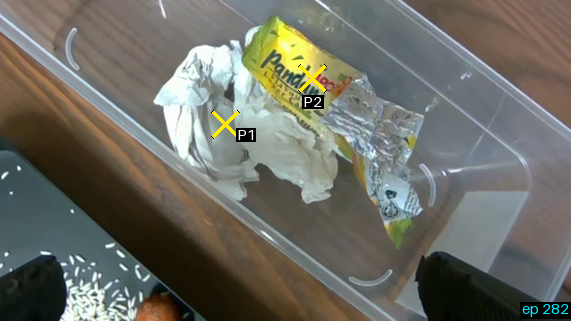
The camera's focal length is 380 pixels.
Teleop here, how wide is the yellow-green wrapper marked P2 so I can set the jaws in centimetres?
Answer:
6.4
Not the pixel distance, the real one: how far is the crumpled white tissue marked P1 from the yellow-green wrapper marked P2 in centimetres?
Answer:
6.3
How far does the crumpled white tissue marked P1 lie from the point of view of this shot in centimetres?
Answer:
23.9
